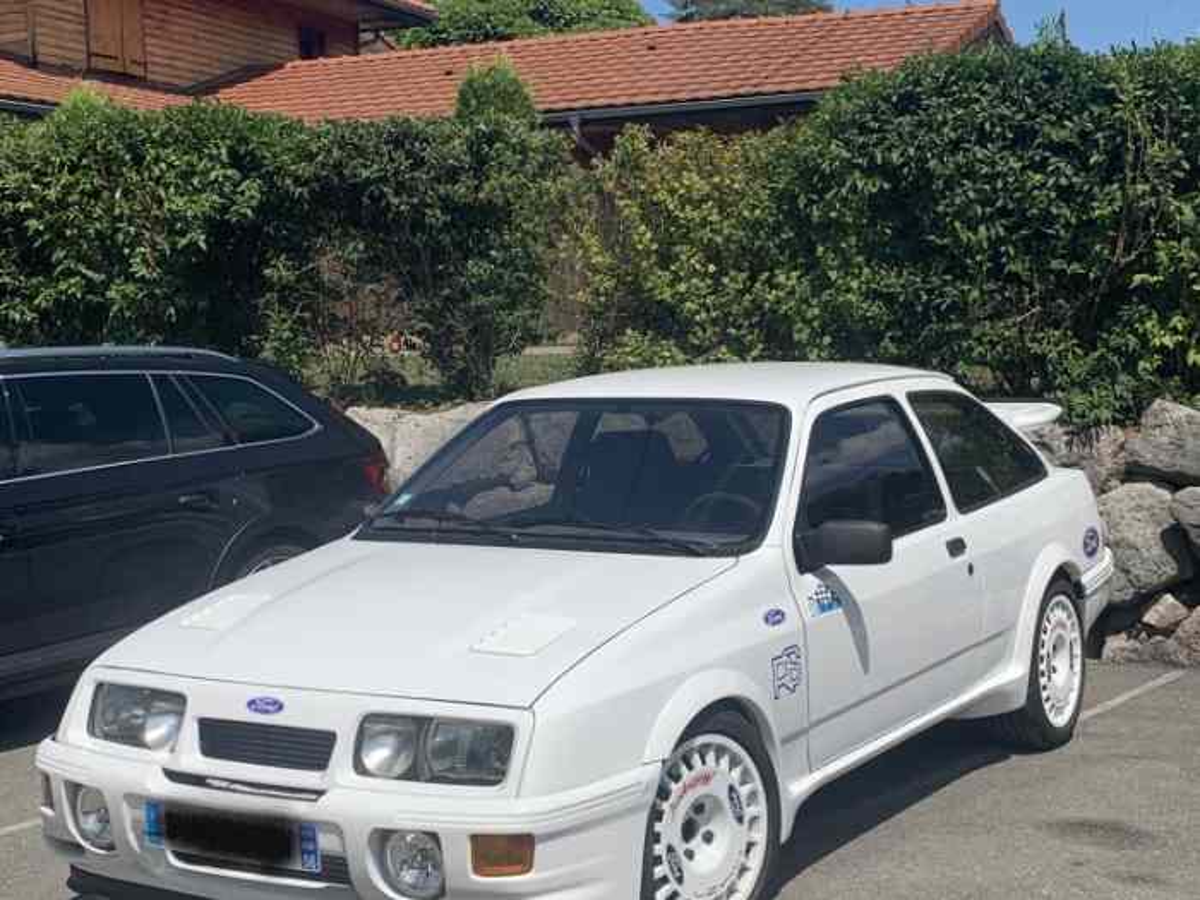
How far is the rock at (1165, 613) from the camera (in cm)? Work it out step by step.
Endpoints: (1179, 598), (1149, 630)
Real size ≈ 23.4 cm
Size in pixels = √((1179 − 1149)² + (630 − 598)²) = 44 px
Focal length ≈ 1610 px
Distance from the camera = focal length × real size / size in pixels = 1610 × 23.4 / 44 = 856.2 cm
